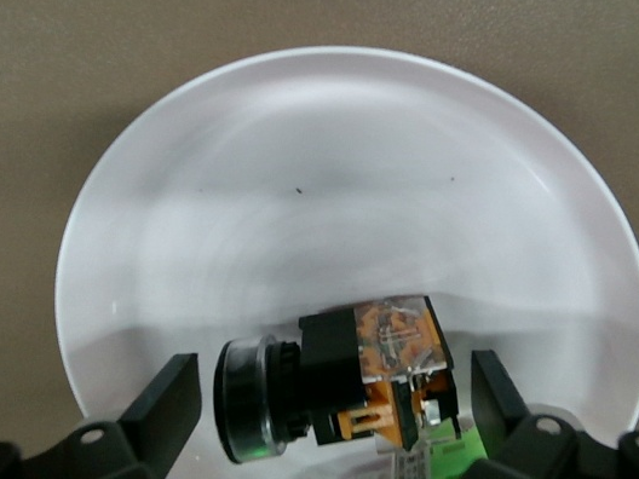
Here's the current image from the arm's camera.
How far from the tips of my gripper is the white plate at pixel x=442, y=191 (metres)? 0.071 metres
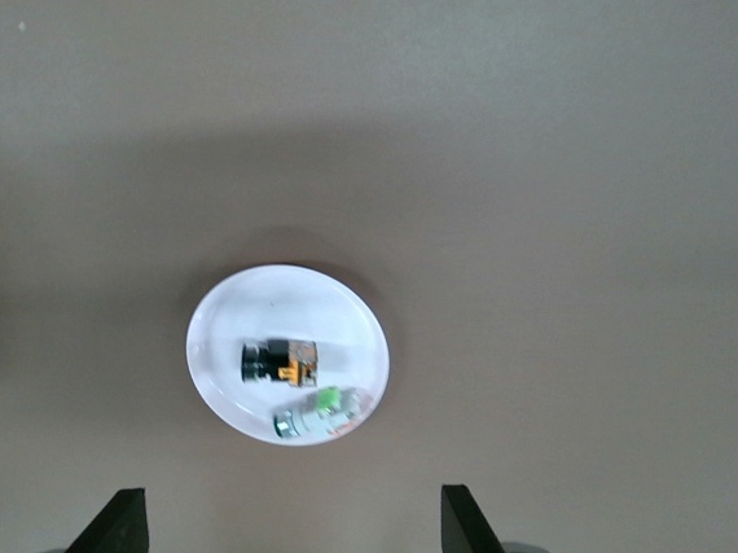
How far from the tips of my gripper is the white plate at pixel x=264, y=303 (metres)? 0.298 metres
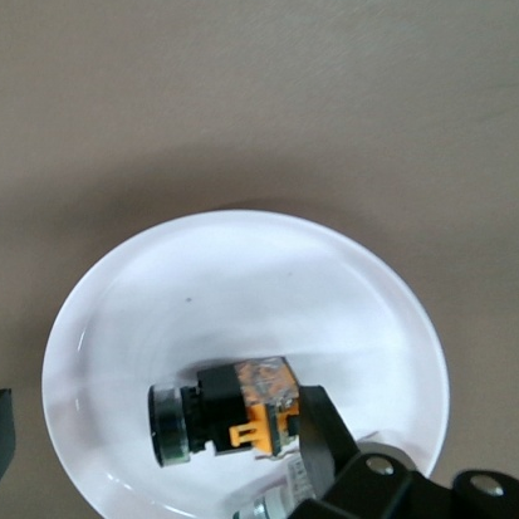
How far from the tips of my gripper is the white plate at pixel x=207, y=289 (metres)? 0.074 metres
